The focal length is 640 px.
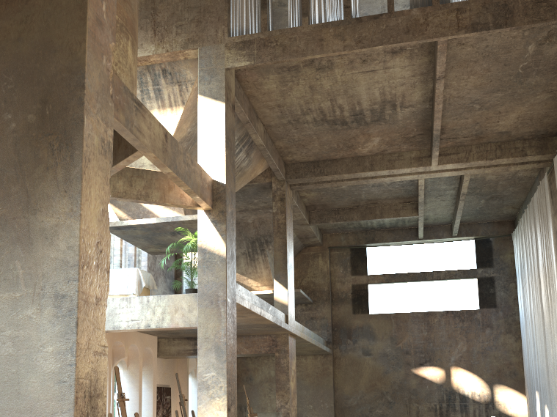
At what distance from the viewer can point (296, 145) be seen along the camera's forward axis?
19812 mm

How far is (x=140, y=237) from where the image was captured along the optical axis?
1714 cm

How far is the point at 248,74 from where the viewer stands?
15679mm

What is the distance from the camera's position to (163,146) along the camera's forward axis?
10911 mm

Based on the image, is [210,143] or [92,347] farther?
[210,143]

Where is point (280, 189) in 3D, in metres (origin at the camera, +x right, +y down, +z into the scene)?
(0.06, -0.59, 21.04)

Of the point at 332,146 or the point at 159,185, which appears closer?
the point at 159,185

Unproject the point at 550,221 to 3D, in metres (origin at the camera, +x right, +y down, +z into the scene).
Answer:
(8.35, 0.44, 20.33)

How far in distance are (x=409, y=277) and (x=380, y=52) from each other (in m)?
15.7

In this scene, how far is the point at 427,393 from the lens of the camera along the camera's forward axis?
27162 millimetres

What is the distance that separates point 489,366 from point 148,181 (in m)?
19.6

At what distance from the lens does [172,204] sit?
1295 centimetres

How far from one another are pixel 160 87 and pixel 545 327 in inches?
577

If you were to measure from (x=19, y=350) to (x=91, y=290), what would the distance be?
2.87 ft

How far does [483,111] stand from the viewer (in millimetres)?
17928

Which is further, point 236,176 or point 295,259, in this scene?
point 295,259

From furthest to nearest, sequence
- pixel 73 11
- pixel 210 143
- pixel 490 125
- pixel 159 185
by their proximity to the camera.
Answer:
pixel 490 125, pixel 210 143, pixel 159 185, pixel 73 11

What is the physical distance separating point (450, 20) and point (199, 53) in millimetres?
5174

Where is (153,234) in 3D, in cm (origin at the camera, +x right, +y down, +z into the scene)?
(-329, 69, 1697)

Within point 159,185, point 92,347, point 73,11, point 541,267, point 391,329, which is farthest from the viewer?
point 391,329

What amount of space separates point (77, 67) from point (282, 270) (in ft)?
46.6

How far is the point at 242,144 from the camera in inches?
737

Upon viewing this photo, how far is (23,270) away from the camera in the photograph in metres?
6.11
